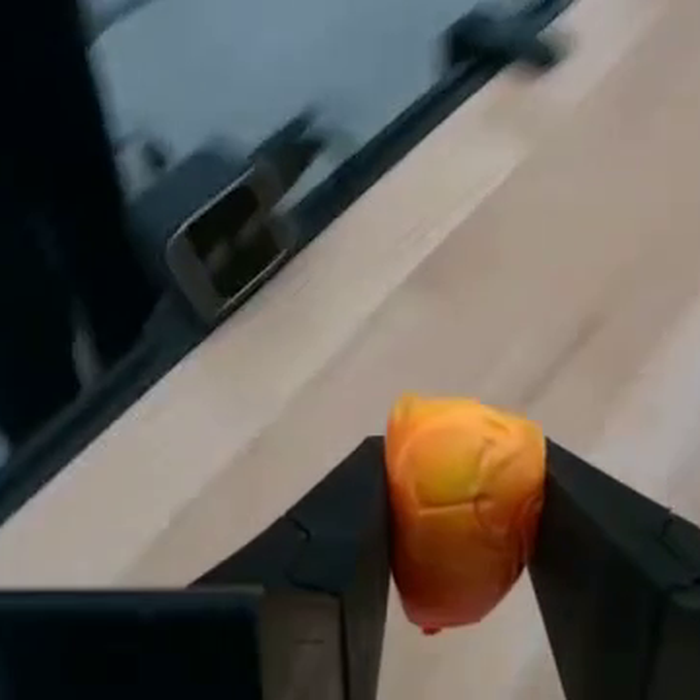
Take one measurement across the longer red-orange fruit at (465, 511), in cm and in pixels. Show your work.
Real size ≈ 3.5 cm
Edges: (465, 399), (465, 623)
Size in pixels = 623 − 399 = 224 px
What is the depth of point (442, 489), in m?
0.087
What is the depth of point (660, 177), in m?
0.264
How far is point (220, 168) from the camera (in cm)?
21.2
